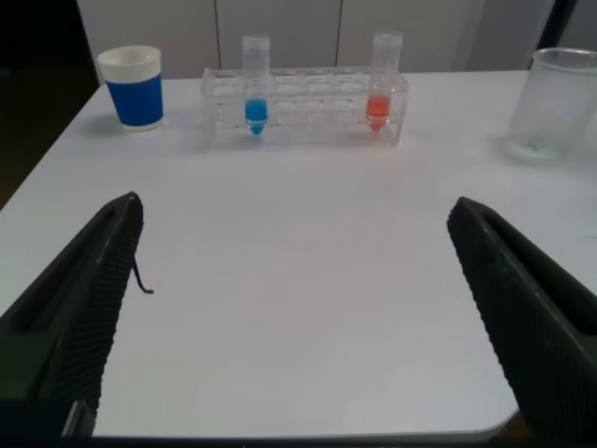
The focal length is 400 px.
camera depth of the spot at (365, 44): 1.31 m
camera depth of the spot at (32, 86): 2.56 m
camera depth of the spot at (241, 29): 1.30 m
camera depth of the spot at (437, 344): 0.29 m
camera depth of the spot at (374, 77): 0.48 m
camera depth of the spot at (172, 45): 1.26 m
